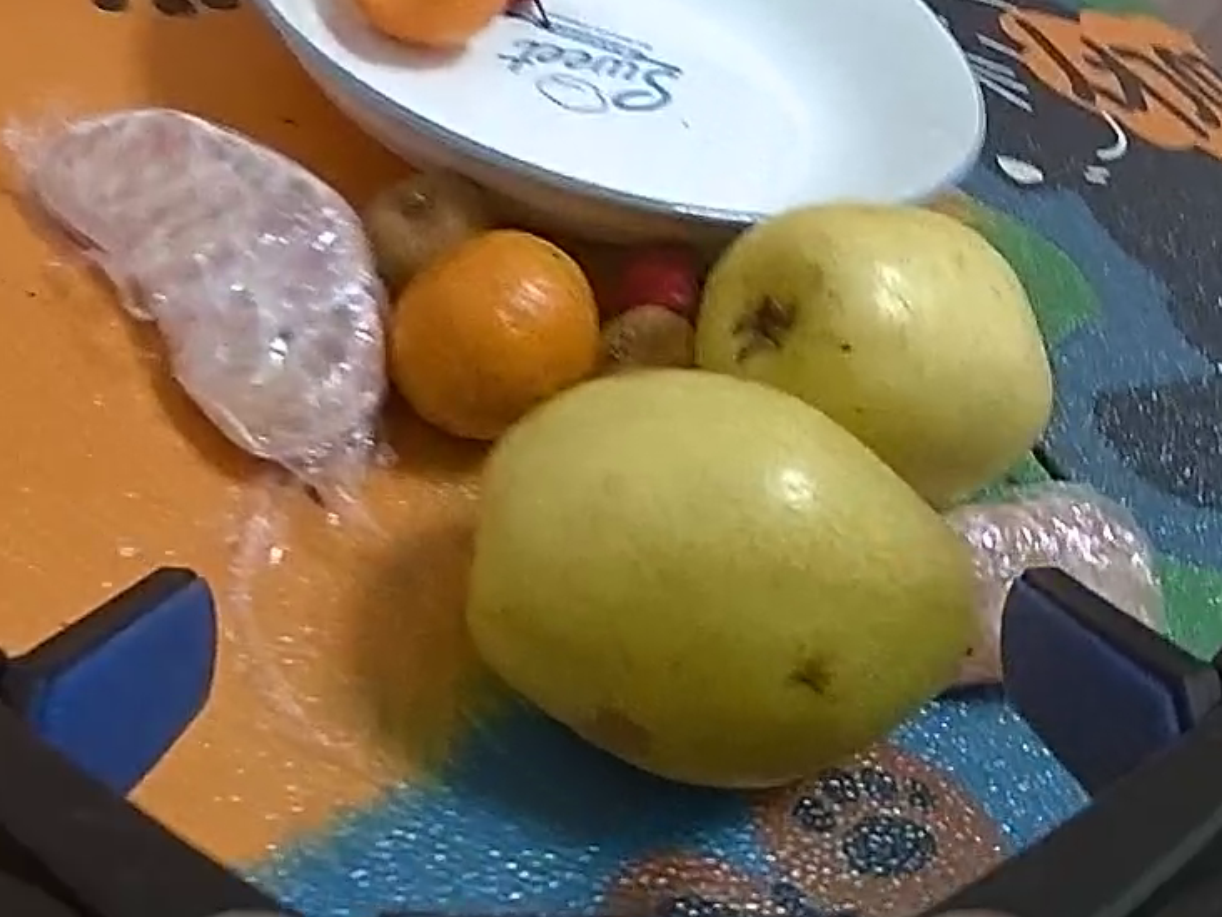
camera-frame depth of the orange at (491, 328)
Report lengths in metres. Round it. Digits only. 0.22
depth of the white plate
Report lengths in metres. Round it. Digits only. 0.36
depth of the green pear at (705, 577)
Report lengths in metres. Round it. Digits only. 0.16
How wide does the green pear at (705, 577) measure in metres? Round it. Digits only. 0.07
